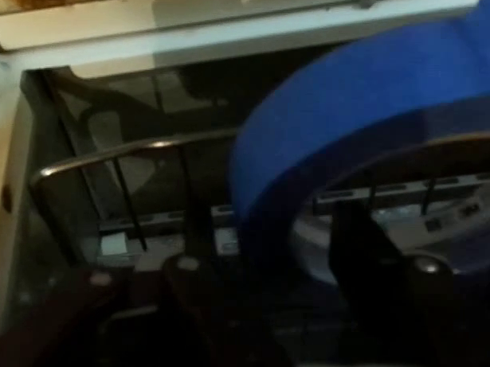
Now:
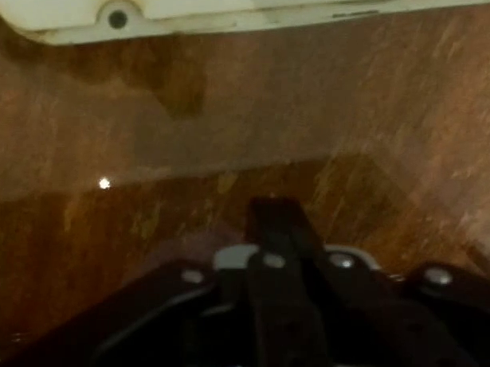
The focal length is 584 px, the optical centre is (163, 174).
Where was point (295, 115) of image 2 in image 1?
out of view
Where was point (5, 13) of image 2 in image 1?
out of view
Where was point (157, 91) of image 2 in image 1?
out of view
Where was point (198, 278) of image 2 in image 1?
on the gripper
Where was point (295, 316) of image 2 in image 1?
on the gripper
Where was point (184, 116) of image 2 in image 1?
out of view
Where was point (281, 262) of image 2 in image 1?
on the gripper
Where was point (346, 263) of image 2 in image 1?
on the gripper
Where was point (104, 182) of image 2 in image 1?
out of view
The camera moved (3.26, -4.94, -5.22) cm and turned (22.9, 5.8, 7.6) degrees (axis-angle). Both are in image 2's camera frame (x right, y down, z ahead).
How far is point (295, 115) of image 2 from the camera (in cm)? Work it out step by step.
In image 1: out of view, so can't triangulate
Depth: about 24.8 cm
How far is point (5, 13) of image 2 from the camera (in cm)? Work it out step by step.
In image 1: out of view, so can't triangulate
Depth: about 17.2 cm
